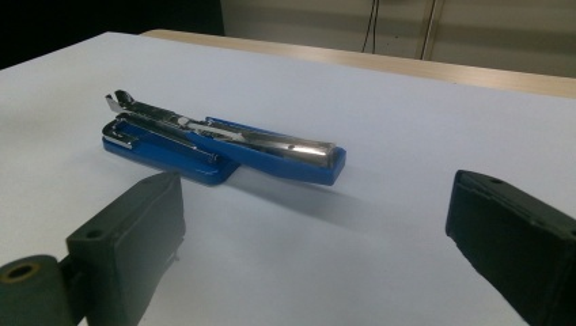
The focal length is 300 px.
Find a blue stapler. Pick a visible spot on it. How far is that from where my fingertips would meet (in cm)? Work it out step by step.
Where the fingertips would meet: at (310, 185), depth ≈ 11.2 cm
Blue stapler: at (200, 148), depth ≈ 21.4 cm
Ahead = object depth - fingertip depth = 21.4 - 11.2 = 10.2 cm
Right of the fingertips ≈ -7.2 cm
Down from the fingertips ≈ -1.9 cm
Straight-line distance = √(ahead² + right² + down²) = √(10.2² + (-7.2)² + (-1.9)²) = 12.6 cm
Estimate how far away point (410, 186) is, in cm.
19.7
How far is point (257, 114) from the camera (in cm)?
28.3
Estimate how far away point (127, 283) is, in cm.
6.3
